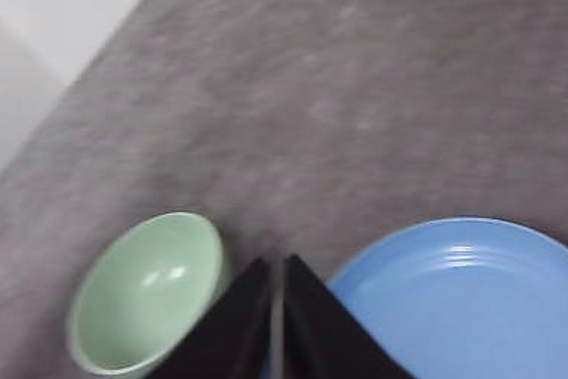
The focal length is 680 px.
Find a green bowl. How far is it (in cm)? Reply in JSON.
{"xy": [157, 280], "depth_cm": 59.0}
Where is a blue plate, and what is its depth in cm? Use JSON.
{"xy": [499, 318], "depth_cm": 40.7}
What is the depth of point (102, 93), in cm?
88.3
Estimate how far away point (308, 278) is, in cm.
11.1
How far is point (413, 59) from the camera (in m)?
0.61
